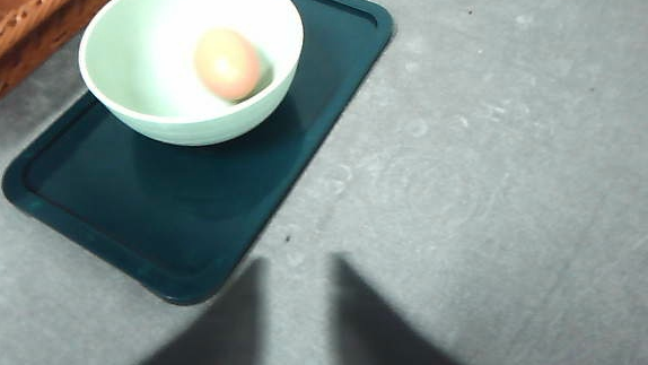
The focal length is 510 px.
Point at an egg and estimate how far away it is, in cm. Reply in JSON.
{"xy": [225, 59], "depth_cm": 32.7}
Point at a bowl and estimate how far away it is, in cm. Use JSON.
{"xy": [140, 42], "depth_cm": 34.3}
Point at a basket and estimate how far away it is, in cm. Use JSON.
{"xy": [40, 0], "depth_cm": 34.0}
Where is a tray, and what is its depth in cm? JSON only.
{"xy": [172, 213], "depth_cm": 30.6}
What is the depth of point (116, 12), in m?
0.326
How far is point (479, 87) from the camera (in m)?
0.361
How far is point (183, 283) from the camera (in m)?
0.277
